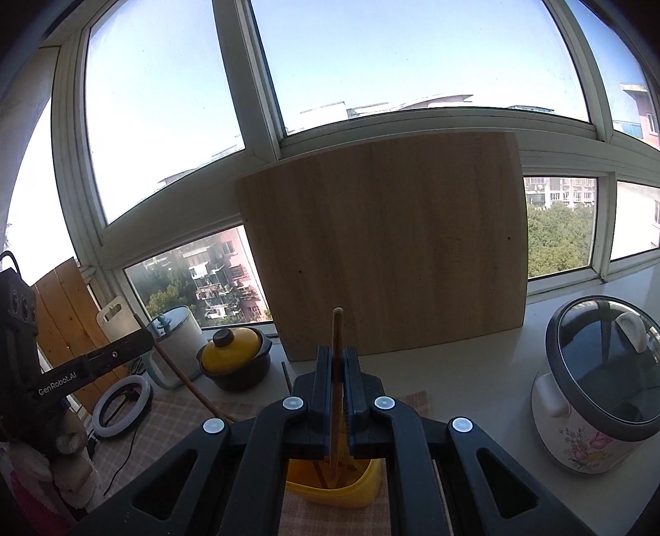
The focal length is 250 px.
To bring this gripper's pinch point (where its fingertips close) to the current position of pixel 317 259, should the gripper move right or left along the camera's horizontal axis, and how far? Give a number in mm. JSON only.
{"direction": "left", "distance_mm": 29}

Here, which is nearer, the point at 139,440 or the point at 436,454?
the point at 436,454

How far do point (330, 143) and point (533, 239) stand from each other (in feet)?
1.81

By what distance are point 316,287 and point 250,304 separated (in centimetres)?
29.4

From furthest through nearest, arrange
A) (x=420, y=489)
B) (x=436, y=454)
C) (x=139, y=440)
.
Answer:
(x=139, y=440) > (x=436, y=454) > (x=420, y=489)

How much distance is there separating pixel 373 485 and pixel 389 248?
1.219ft

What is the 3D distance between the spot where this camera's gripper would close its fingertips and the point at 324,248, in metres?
0.35

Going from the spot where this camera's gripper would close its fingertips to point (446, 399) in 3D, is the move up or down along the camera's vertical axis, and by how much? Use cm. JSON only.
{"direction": "down", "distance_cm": 15.8}

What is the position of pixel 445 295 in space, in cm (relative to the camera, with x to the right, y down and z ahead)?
(21.9, 1.7, 45.7)

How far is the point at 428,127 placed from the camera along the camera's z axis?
403 millimetres

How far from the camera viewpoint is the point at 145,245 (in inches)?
21.91

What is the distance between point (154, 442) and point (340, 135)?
772 mm

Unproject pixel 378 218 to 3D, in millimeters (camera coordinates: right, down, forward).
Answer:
(81, -118, 425)

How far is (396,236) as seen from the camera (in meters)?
0.43

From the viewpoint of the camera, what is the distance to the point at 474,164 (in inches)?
14.16

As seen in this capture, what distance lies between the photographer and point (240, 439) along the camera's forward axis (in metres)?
0.07

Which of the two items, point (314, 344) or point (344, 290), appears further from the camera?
point (314, 344)

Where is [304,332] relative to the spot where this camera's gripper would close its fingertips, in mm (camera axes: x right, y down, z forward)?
(-60, 60, 403)

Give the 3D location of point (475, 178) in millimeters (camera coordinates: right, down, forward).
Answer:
(254, -192, 368)

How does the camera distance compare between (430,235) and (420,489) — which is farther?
(430,235)

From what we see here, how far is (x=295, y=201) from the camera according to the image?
1.424 feet

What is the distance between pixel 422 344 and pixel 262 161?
0.49m

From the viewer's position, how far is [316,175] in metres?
0.41

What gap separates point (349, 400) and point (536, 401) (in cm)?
36.2

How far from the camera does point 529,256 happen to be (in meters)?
0.52

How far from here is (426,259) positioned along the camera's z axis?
43.8cm

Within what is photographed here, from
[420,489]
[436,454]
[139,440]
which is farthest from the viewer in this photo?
[139,440]
